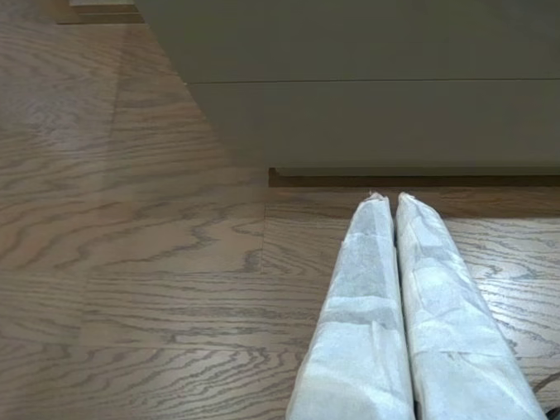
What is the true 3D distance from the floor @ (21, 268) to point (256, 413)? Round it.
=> ~49 cm
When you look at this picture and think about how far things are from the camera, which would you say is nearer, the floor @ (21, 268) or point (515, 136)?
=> Point (515, 136)
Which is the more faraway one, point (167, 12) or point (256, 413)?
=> Point (256, 413)
